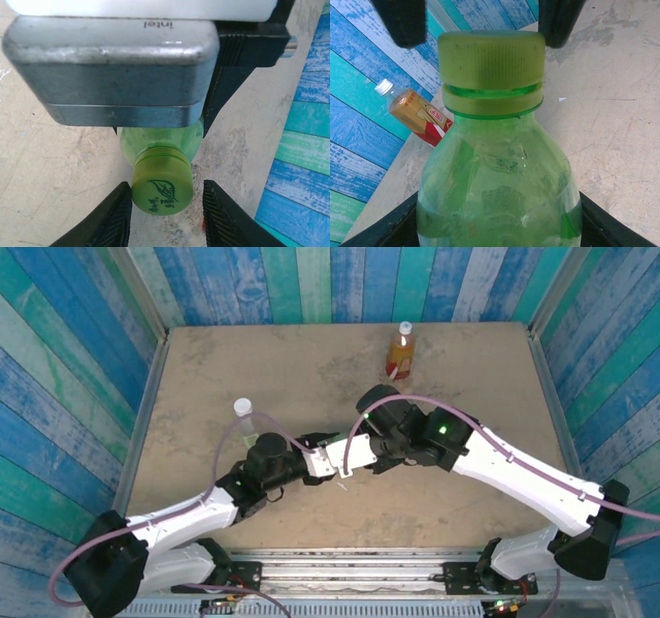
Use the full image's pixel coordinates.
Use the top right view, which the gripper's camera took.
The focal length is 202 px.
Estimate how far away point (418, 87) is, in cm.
67.8
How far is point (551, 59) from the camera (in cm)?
43.8
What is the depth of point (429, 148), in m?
0.501
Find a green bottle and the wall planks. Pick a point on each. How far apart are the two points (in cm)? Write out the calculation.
Green bottle: pixel (495, 185), depth ≈ 5.5 cm
Wall planks: pixel (360, 103), depth ≈ 54.3 cm
Gap in the image plane ≈ 37.4 cm
Depth gap = 54.3 − 5.5 = 48.8 cm
Distance = √(gap in the image plane² + depth gap²) = √(37.4² + 48.8²) = 61.5 cm
